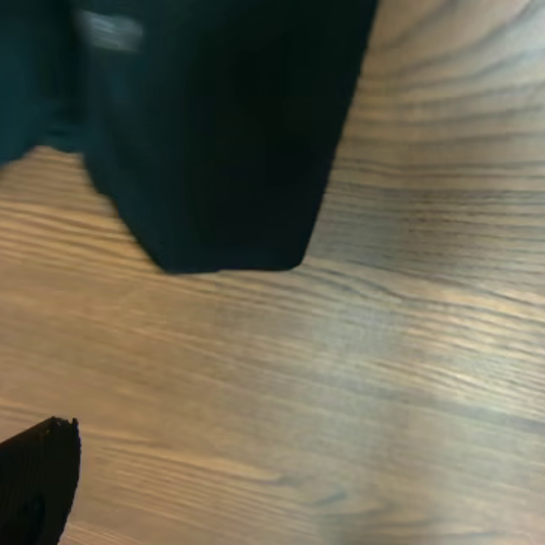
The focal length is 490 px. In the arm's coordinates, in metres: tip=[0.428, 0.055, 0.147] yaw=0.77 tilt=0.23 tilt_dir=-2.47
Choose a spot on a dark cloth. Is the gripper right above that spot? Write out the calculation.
Dark cloth: pixel (196, 90)
Spot straight below the gripper: (389, 216)
Offset right in the picture ≈ -0.070 m
Offset up in the picture ≈ 0.055 m
Picture right, in the arm's axes = (cos(yaw), sin(yaw)) = (cos(0.77), sin(0.77)) = (0.718, 0.696)
Picture up, in the arm's axes = (-sin(yaw), cos(yaw)) = (-0.696, 0.718)
Move = offset right · picture right + offset up · picture up = -0.070 · (0.718, 0.696) + 0.055 · (-0.696, 0.718) = (-0.089, -0.009) m
New position = tip + move = (0.428, 0.055) + (-0.089, -0.009) = (0.339, 0.046) m
Length of the move = √((-0.089)² + (-0.009)²) = 0.089 m
Lined up (within 0.02 m)? 0.089 ≥ 0.02, so no
